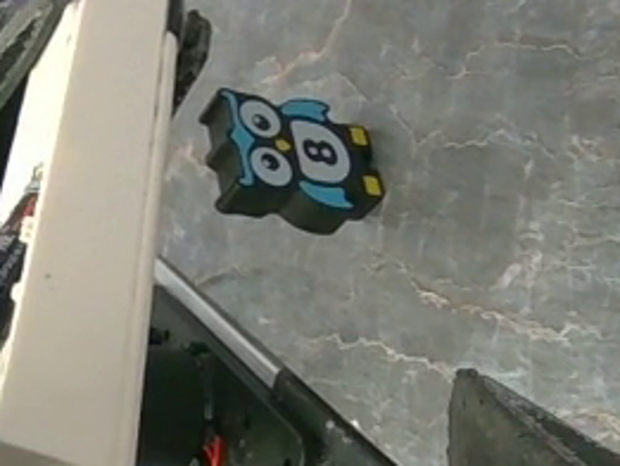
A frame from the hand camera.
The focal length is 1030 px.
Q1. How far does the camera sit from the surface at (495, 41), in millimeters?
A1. Estimated at 375 mm.

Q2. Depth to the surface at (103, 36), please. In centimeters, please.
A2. Roughly 19 cm from the viewpoint.

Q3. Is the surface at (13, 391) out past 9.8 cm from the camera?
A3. Yes.

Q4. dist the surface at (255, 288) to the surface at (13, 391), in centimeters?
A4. My estimate is 36 cm.

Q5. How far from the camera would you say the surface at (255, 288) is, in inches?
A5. Approximately 19 in.

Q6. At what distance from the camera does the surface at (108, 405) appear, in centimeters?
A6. It's 14 cm away.

